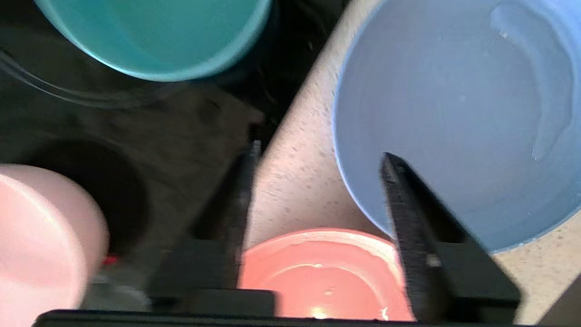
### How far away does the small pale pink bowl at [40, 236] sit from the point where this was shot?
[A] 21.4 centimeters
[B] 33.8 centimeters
A

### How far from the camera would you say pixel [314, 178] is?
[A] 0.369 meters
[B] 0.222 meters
B

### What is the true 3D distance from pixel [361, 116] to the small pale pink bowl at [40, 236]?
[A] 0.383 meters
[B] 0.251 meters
B

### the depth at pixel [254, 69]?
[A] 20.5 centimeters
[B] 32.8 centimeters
A

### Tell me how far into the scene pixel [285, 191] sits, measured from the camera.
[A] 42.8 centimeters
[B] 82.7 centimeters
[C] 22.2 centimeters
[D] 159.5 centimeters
C

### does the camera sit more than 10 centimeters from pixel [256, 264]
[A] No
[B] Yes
B

